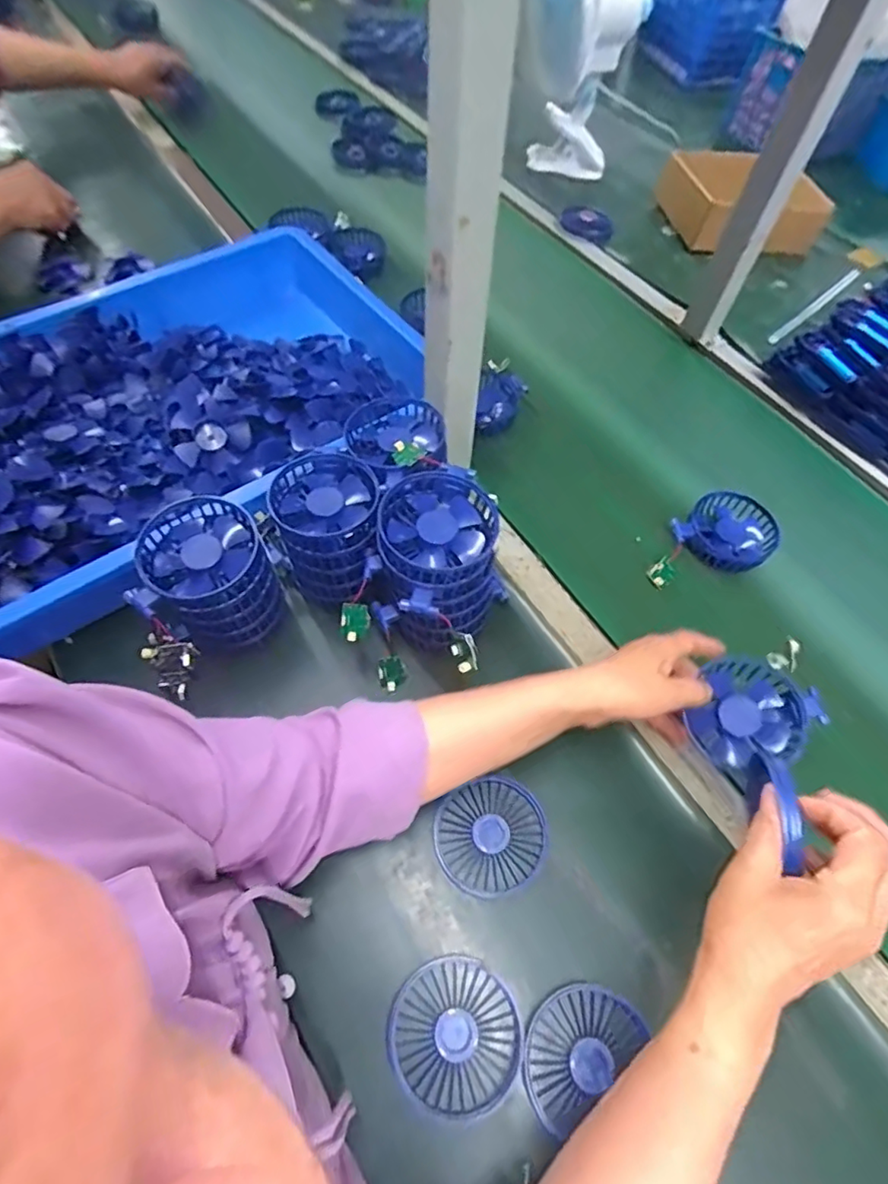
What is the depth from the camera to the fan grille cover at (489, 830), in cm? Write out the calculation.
Opposite edges: (489, 775), (489, 899)
Actual size across the view ≈ 10.0 cm
Size in the image = 899 − 775 = 124 px
Focal length ≈ 580 px
Depth = focal length × actual size ÷ size in the image = 580 × 10.0 ÷ 124 = 46.8 cm
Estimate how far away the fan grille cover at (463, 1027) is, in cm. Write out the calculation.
Opposite edges: (454, 954), (454, 1120)
Actual size across the view ≈ 11.5 cm
Size in the image = 1120 − 954 = 166 px
Depth = focal length × actual size ÷ size in the image = 580 × 11.5 ÷ 166 = 40.2 cm
